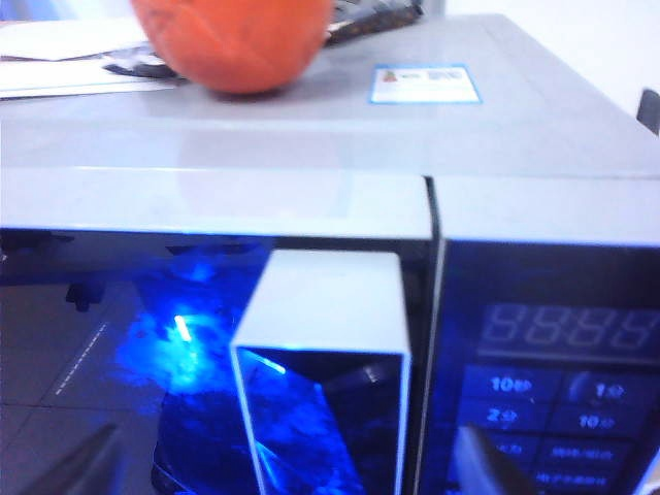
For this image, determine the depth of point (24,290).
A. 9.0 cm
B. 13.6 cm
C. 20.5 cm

B.

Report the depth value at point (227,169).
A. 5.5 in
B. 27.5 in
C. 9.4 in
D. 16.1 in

A.

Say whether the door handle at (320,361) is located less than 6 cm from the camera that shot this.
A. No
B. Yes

A.

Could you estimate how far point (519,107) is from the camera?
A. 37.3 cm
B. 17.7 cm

B.

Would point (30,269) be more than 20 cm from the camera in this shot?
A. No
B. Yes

A.

